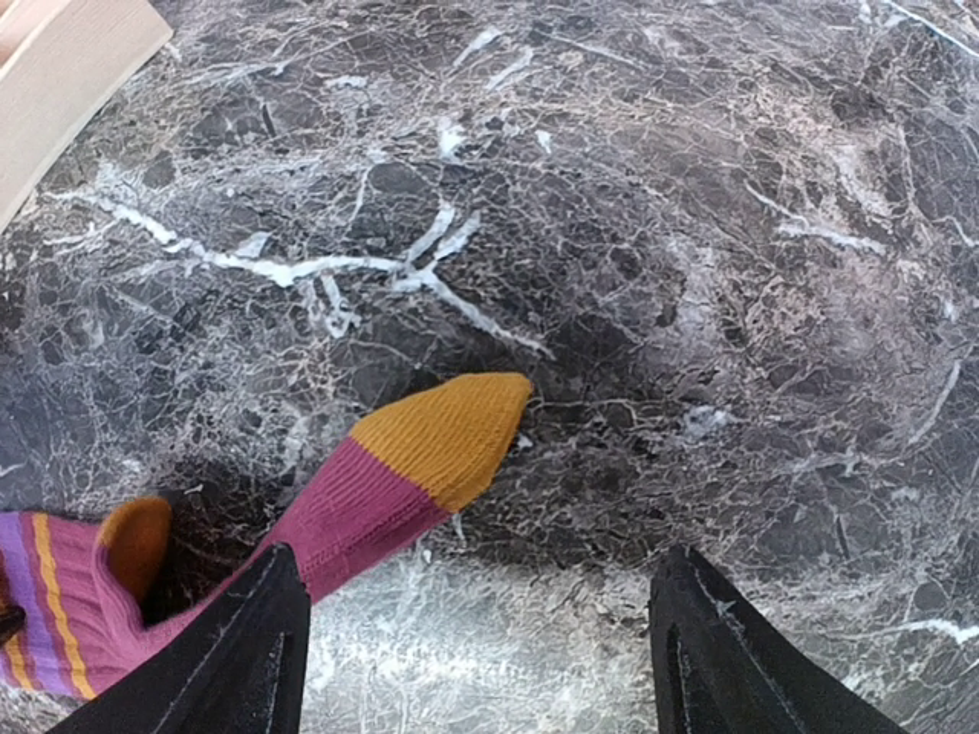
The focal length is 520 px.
fingertip-to-sock at (422,454) distance: 5.9 cm
